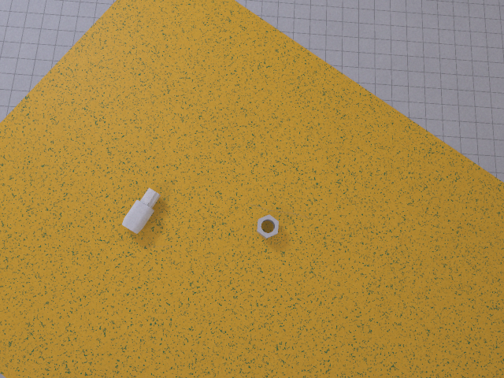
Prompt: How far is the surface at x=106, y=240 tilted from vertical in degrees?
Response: 90

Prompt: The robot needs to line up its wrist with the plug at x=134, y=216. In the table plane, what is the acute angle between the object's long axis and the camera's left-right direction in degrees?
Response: 59

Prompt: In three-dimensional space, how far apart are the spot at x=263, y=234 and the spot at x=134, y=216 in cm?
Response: 11.9

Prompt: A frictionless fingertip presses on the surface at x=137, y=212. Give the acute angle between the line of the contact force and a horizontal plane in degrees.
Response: 88

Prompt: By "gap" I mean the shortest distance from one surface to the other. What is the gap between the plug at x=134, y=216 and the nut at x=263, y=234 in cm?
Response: 9.5

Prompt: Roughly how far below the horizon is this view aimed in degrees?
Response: 78

